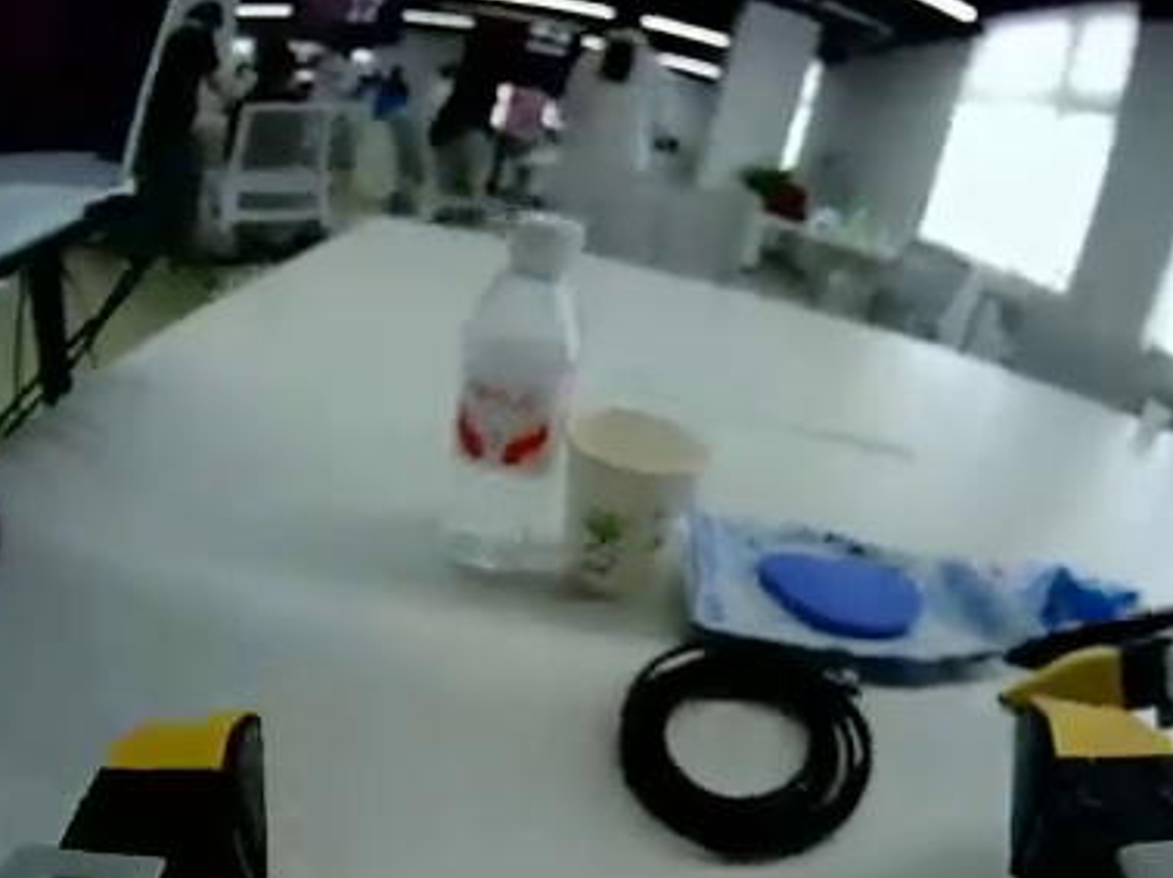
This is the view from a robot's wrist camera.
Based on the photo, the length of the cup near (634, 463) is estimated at 95 millimetres.
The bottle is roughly 50 millimetres across.
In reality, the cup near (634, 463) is 59 millimetres wide.
